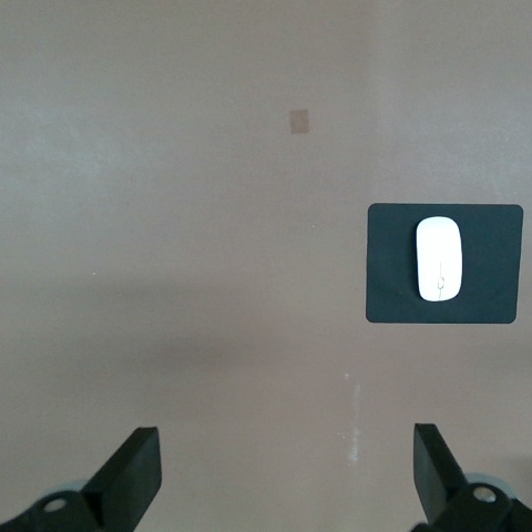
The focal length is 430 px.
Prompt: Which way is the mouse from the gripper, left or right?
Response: right

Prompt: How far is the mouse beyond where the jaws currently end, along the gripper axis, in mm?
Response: roughly 402 millimetres

